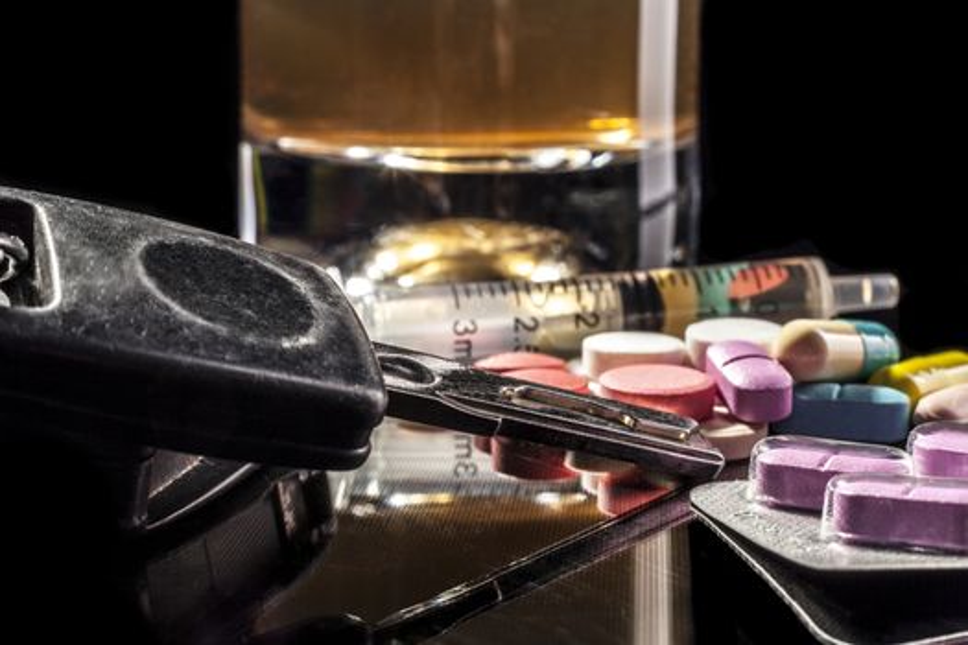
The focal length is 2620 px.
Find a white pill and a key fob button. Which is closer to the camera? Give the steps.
White pill: at (629, 351), depth: about 26.1 cm
Key fob button: at (225, 290), depth: about 21.4 cm
Compare the depths: 21.4 < 26.1
Closer to the camera: key fob button
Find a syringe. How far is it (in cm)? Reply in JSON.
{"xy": [609, 304], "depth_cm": 28.5}
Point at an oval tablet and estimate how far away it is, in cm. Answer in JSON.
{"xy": [814, 469], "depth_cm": 21.9}
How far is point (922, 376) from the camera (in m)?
0.258
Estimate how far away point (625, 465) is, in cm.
23.6
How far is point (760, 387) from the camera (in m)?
0.245
